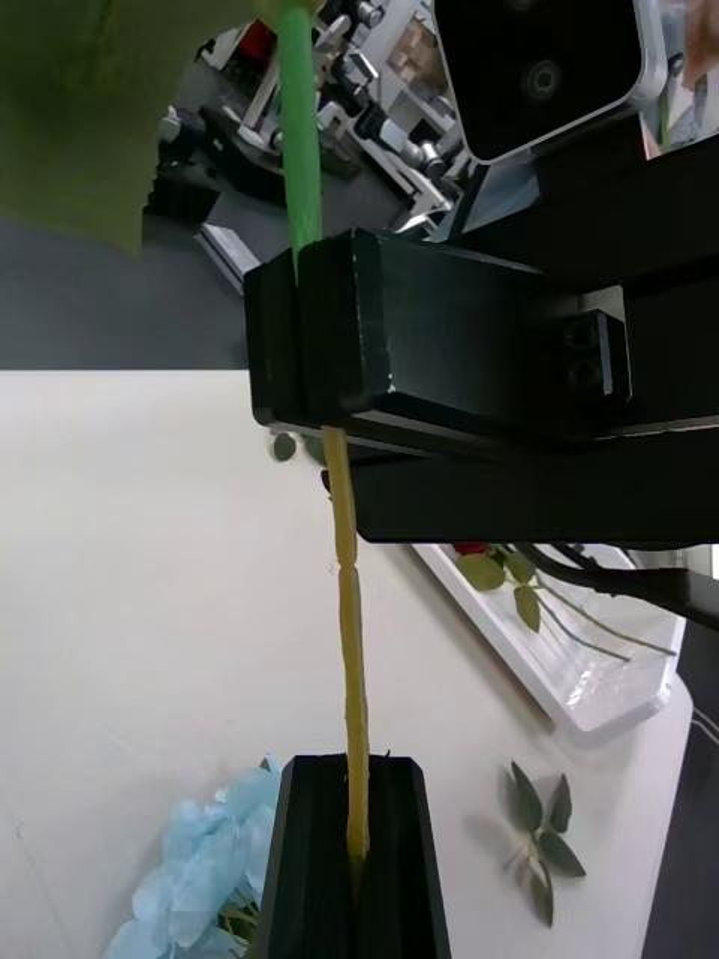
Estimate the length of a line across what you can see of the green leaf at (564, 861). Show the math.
Actual size ≈ 5.1 cm
Opposite edges: (539, 836), (580, 877)
Size in the image = √((580 - 539)² + (877 - 836)²) = 58 px
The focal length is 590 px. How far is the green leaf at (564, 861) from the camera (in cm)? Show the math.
Distance = focal length × actual size / size in the image = 590 × 5.1 / 58 = 51.9 cm
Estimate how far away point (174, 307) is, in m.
2.219
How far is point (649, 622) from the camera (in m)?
0.782
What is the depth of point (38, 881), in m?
0.305
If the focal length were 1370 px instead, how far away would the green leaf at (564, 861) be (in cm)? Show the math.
Distance = focal length × actual size / size in the image = 1370 × 5.1 / 58 = 120.5 cm
